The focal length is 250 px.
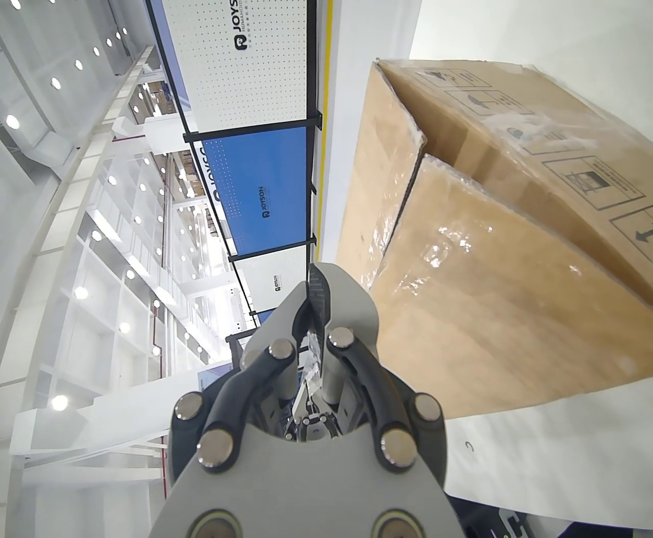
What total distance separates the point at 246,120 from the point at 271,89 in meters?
0.318

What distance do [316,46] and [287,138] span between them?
2.361 feet

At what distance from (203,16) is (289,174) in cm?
127.0

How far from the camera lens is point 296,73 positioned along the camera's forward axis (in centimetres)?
186.0

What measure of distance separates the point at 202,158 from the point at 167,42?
2.597 feet

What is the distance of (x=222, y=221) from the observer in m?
2.518

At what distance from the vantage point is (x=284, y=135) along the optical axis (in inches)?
84.06

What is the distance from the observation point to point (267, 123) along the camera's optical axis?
6.813 ft

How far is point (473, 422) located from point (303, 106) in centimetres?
240.5

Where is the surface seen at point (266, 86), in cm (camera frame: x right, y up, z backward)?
(-42.3, 147.5, -186.1)

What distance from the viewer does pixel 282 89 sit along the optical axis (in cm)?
191.3

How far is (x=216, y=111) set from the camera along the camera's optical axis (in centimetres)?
187.8

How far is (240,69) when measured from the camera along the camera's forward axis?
1715 millimetres

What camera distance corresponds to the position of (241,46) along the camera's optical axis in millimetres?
1610

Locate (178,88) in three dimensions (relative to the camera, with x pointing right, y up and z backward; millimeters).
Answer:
(-1014, 1342, -1677)

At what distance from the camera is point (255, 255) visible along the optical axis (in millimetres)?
2947

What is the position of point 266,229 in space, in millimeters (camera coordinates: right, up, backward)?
(-605, 481, -2755)
